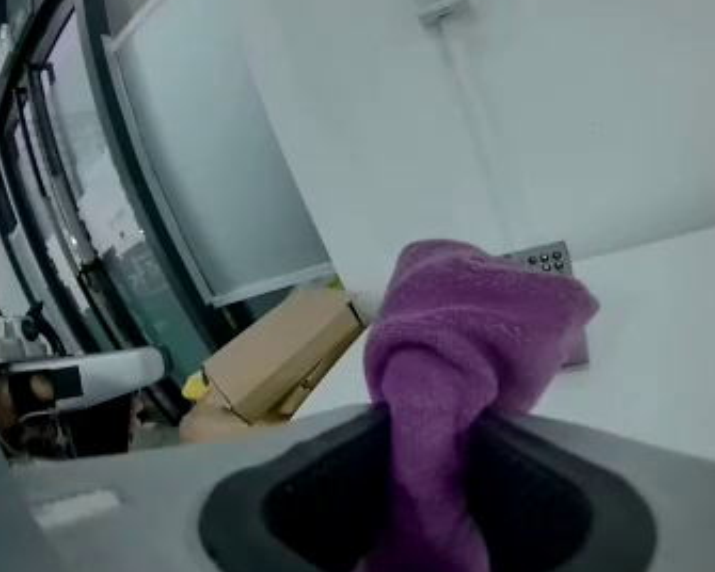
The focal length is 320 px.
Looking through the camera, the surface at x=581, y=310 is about 91 mm away.
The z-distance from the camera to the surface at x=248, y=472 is 67 mm.
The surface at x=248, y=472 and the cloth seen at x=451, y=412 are 60 mm apart.
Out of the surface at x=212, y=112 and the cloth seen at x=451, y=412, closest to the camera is the cloth seen at x=451, y=412.
